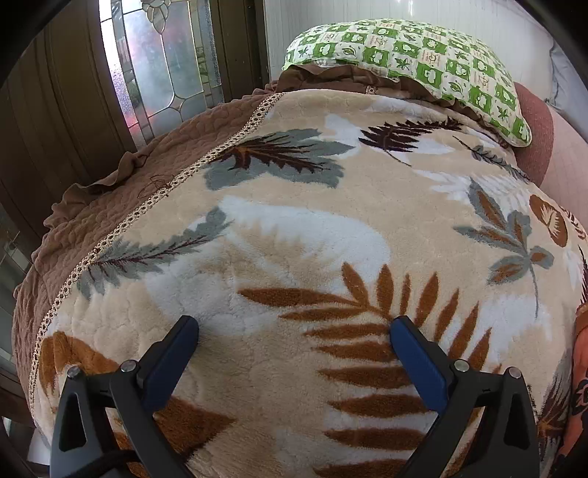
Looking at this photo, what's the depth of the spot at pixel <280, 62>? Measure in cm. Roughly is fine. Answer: ~67 centimeters
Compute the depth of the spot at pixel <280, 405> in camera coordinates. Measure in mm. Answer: ~83 millimeters
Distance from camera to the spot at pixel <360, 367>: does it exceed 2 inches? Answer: yes
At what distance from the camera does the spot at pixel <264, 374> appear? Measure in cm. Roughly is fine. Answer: ~9 centimeters
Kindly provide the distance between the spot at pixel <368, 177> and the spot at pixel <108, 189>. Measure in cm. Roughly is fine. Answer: ~28 centimeters
